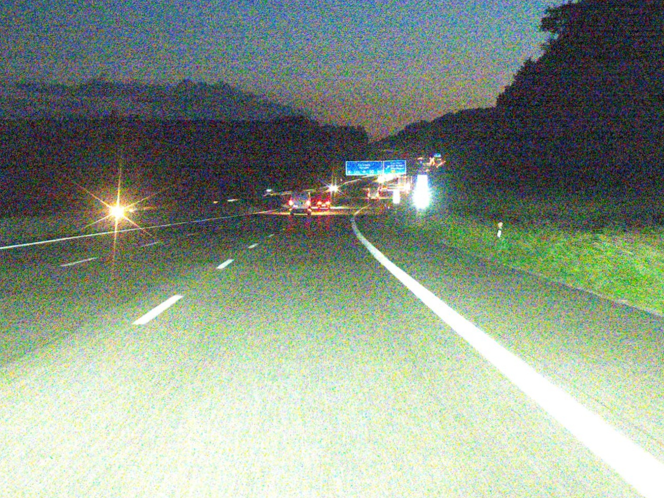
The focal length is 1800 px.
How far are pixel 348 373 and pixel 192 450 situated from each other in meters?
4.92

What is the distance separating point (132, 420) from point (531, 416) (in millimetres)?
2850

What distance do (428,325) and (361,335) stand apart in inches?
75.2

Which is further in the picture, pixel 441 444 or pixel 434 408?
pixel 434 408

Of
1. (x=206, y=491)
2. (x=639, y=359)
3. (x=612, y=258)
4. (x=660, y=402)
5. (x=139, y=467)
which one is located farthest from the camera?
(x=612, y=258)

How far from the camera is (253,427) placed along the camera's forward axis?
12160mm

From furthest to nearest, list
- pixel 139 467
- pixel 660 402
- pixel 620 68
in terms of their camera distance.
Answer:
pixel 620 68 → pixel 660 402 → pixel 139 467

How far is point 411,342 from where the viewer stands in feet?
63.7

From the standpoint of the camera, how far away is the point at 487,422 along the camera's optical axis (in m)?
12.6

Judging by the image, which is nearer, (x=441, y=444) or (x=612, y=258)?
(x=441, y=444)

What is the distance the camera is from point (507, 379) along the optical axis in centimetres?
1548

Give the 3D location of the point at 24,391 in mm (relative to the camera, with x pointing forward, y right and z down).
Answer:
(14315, -2444, 1121)

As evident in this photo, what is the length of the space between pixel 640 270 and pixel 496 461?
19.4 m

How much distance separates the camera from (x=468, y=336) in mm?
19985

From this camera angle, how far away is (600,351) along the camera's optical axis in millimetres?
18512

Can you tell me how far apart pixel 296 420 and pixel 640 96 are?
58.0 m

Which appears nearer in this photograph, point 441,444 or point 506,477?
point 506,477

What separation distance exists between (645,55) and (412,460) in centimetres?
6277

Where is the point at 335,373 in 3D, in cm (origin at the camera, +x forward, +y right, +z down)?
(1586, 3, 109)

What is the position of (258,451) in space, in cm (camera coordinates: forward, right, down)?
(1101, -45, 123)

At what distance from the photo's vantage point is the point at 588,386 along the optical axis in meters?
15.0

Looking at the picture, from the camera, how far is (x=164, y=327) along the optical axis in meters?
21.1

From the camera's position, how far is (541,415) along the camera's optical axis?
12901mm
